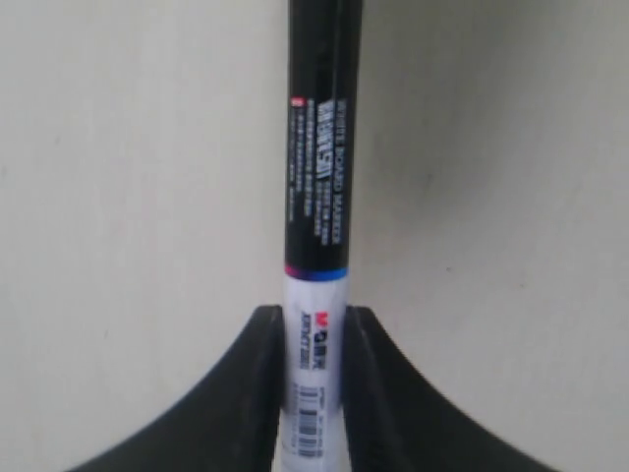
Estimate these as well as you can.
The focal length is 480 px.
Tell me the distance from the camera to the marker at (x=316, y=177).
9.6cm
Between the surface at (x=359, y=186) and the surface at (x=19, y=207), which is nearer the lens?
the surface at (x=359, y=186)
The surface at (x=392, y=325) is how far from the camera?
16.0cm
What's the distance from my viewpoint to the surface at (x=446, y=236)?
14.3cm
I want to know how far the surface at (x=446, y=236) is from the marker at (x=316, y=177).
6.2cm
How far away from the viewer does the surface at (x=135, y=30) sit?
14.5cm
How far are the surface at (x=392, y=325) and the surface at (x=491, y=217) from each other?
4.9cm
